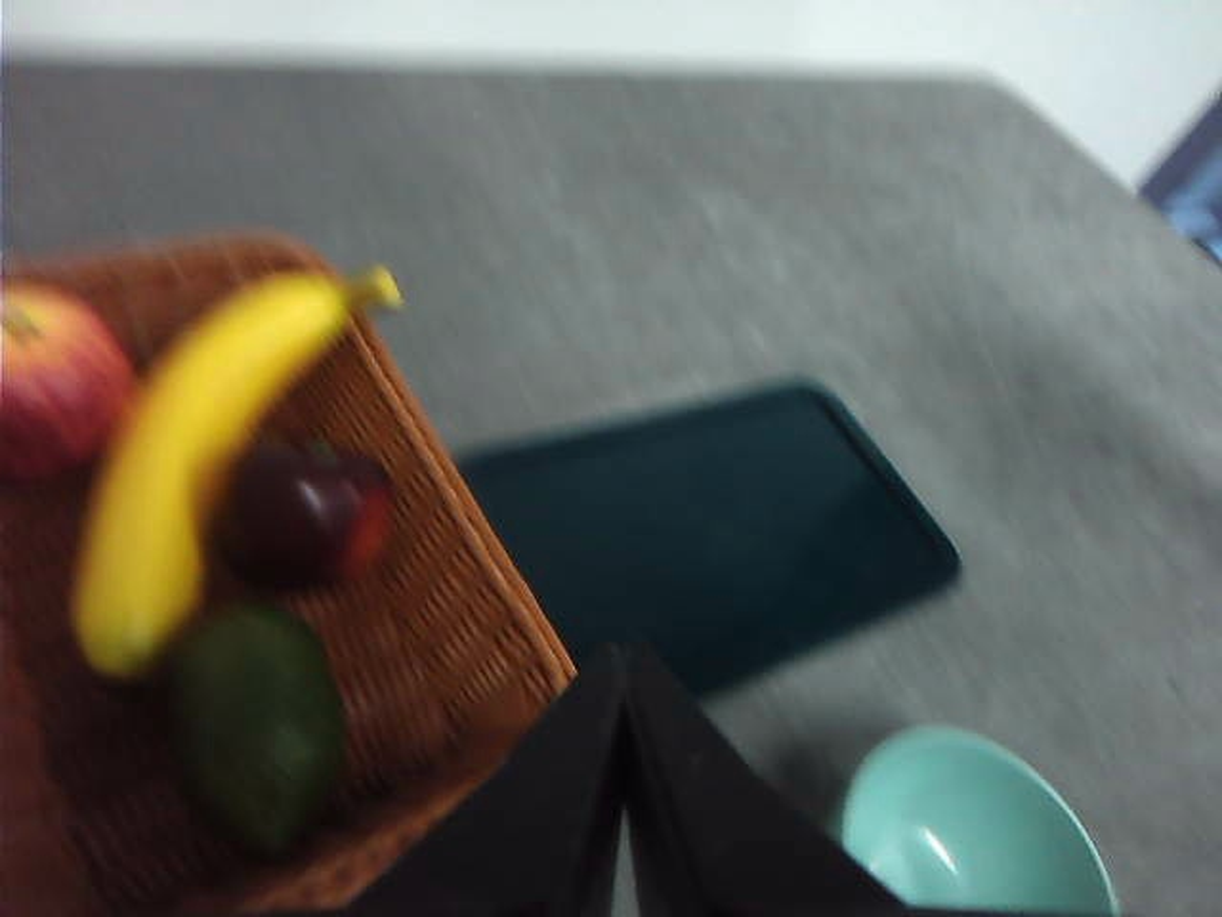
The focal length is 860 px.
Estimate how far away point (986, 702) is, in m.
0.462
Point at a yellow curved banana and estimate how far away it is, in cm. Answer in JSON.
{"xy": [205, 400], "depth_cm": 35.9}
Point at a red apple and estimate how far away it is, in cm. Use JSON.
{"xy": [65, 371], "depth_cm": 33.0}
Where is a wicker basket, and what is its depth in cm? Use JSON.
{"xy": [447, 658], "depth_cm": 35.8}
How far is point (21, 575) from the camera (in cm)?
34.1
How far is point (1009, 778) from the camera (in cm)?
37.7
